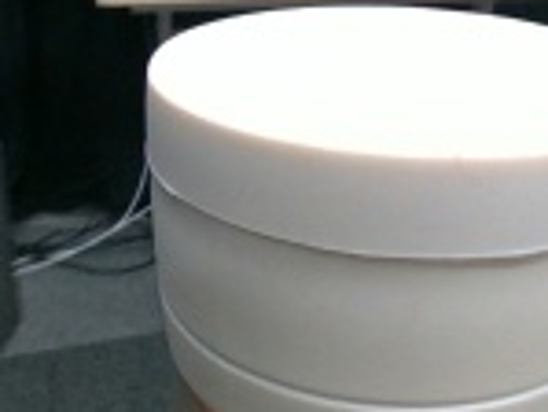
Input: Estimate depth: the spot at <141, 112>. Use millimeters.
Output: 1960 mm
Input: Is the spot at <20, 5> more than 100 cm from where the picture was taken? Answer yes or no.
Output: Yes
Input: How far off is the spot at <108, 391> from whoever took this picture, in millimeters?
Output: 594 mm
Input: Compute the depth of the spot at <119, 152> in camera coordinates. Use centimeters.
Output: 200 cm
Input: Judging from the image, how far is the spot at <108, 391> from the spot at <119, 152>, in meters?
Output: 1.45 m
